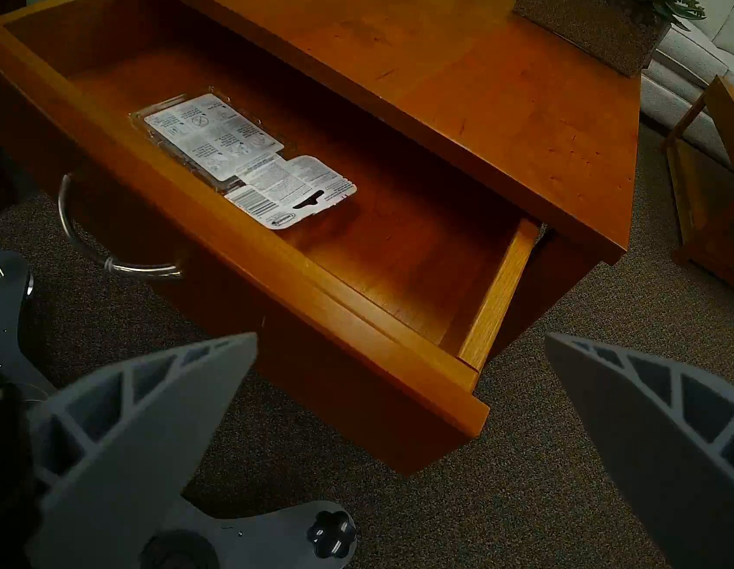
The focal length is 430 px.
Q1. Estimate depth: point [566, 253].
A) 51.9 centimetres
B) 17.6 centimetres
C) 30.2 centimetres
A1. C)

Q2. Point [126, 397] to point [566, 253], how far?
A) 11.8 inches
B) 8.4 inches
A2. A)

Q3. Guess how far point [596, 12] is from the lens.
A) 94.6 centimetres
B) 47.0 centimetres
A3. B)

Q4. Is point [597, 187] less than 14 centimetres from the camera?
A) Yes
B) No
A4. B)

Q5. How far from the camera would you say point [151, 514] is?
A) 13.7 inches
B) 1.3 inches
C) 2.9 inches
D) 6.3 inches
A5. C)

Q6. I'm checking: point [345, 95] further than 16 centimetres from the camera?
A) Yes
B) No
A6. A)

